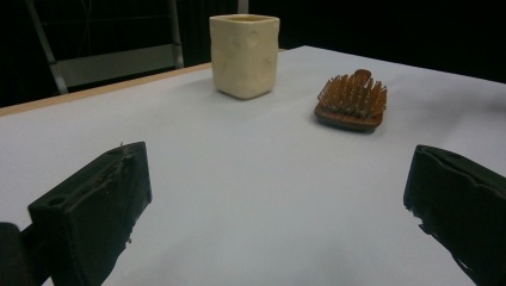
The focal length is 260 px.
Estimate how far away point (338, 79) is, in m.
0.376
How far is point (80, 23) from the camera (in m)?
1.524
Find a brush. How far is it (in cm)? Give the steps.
Location: (352, 101)
Endpoints: (321, 91), (386, 107)
Apparent size = √((386 - 321)² + (107 - 91)²) = 67 px
Real size ≈ 8.5 cm
Depth = focal length × real size / apparent size = 260 × 8.5 / 67 = 33.0 cm
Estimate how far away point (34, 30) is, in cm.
130.8
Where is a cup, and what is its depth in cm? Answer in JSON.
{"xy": [245, 55], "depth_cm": 35.3}
